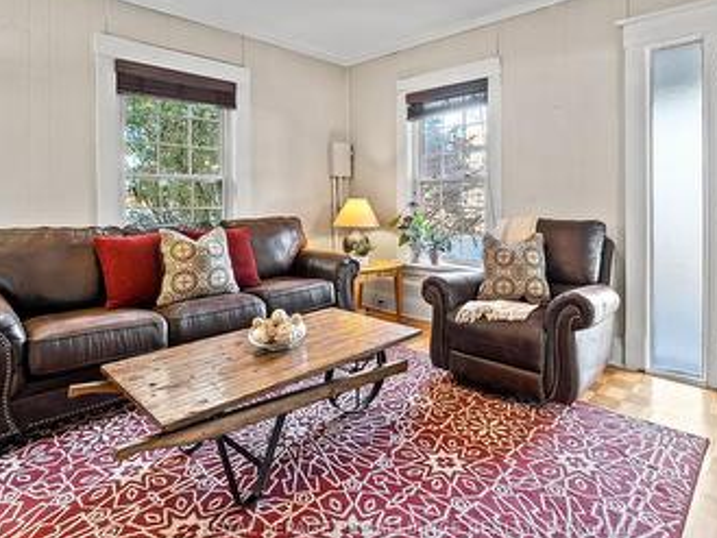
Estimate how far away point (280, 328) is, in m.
2.039
